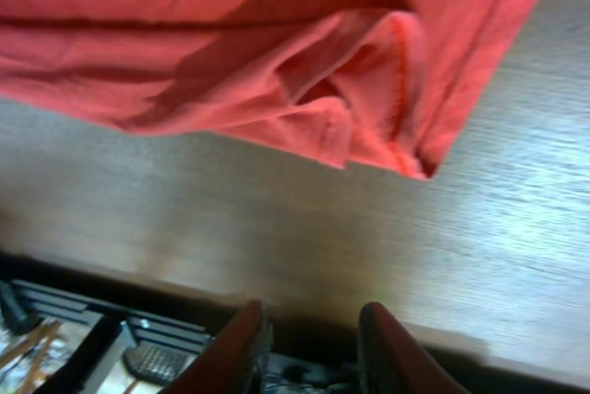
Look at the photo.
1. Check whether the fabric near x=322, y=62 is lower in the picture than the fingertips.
No.
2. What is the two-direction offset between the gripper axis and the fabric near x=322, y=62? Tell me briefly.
Go 0.004 m right and 0.048 m up.
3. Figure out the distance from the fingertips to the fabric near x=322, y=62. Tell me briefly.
About 0.114 m.
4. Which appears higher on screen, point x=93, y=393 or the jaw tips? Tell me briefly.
The jaw tips are higher in the image.
